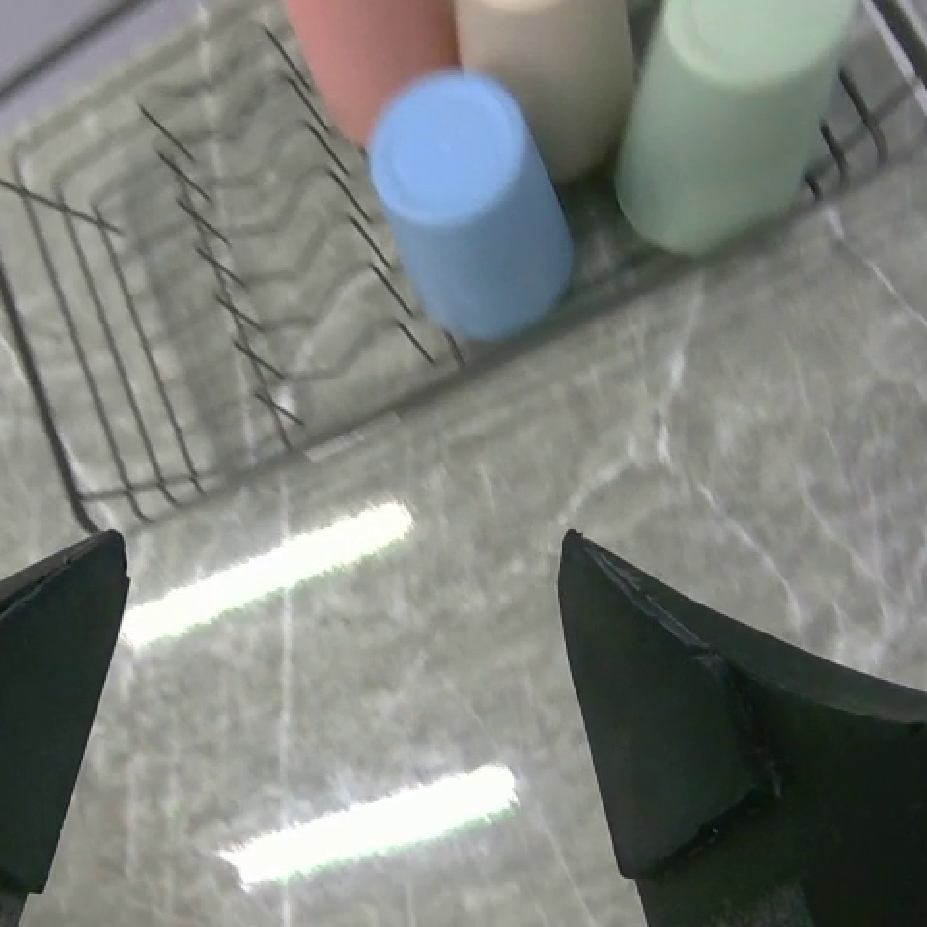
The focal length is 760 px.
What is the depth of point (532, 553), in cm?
41.6
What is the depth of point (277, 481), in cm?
46.2
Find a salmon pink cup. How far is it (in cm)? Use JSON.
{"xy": [373, 58], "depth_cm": 34.7}
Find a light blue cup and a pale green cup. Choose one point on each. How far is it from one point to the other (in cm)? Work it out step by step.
Light blue cup: at (470, 203), depth ≈ 27.8 cm
Pale green cup: at (727, 120), depth ≈ 27.3 cm
Difference in the image plane ≈ 9.7 cm
Depth difference = 27.8 - 27.3 = 0.5 cm
Distance = √(difference in the image plane² + depth difference²) = √(9.7² + 0.5²) = 9.7 cm
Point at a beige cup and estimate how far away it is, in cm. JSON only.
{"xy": [547, 66], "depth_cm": 29.8}
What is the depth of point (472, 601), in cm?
42.4
